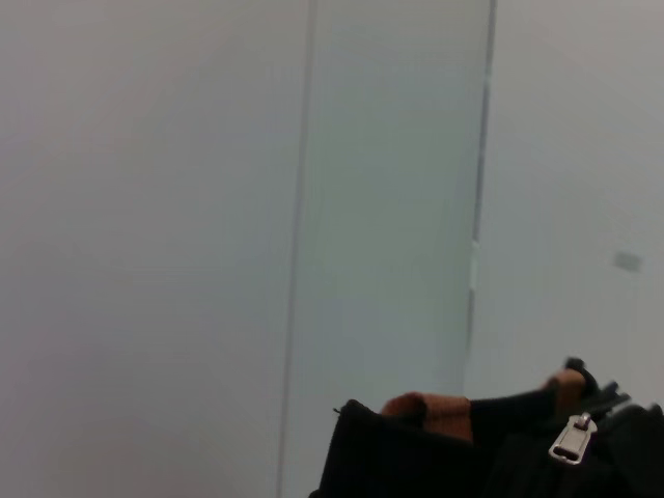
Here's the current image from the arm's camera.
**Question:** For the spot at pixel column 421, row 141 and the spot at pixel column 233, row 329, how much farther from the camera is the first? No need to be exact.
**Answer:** about 24 cm

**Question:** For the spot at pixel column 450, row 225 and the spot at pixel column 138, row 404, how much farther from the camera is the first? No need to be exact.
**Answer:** about 40 cm

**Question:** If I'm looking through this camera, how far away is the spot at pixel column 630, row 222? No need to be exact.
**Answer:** about 80 cm

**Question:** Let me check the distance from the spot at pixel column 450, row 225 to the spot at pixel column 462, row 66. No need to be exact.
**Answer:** about 21 cm

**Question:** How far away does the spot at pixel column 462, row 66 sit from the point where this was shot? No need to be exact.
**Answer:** about 85 cm

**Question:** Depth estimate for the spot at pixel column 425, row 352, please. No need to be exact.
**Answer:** about 82 cm

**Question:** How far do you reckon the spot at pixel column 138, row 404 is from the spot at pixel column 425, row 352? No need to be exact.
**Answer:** about 45 cm

